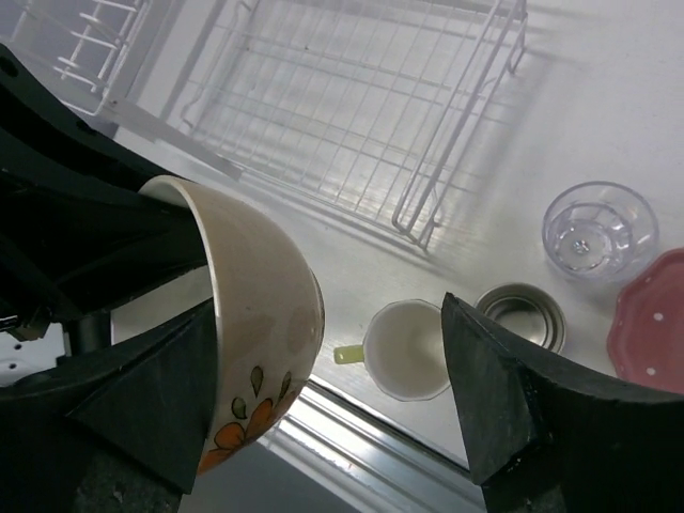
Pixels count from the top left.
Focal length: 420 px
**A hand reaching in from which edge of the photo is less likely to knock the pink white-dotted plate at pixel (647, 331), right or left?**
Left.

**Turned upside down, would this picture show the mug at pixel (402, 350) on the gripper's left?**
Yes.

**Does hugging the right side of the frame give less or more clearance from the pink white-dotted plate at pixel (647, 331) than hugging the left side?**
Less.

